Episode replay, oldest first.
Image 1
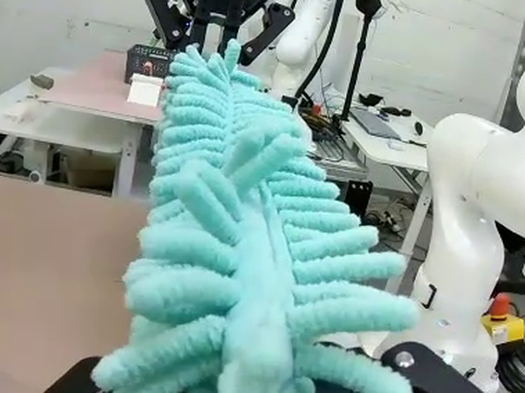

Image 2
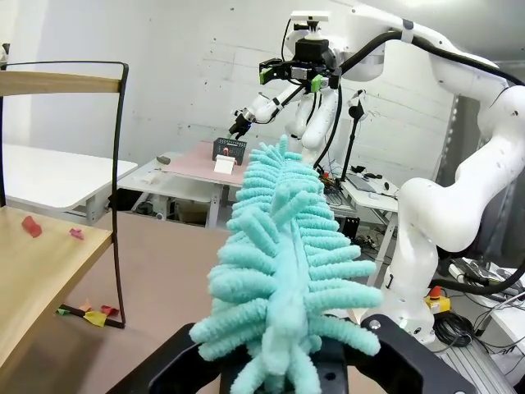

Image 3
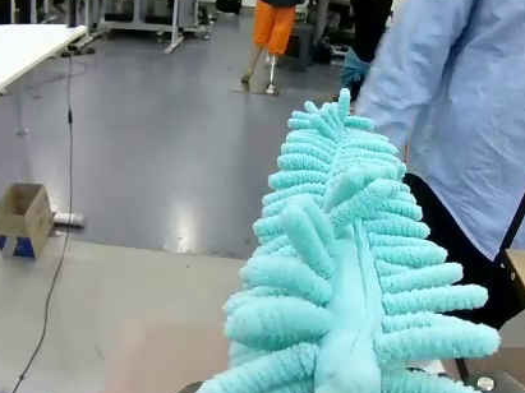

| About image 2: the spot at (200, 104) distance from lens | 310 centimeters |
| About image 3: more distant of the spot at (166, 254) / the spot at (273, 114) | the spot at (273, 114) |
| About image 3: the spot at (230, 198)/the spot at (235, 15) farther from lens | the spot at (235, 15) |
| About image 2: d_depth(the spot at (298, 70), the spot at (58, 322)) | 17 centimeters |
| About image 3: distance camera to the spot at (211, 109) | 310 centimeters |
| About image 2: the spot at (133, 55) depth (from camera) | 254 centimeters |
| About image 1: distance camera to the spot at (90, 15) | 297 centimeters |
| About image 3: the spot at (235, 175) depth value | 245 centimeters |
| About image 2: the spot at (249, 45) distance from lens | 289 centimeters |
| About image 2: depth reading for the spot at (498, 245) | 242 centimeters |
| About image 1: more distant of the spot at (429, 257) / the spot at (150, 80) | the spot at (150, 80) |
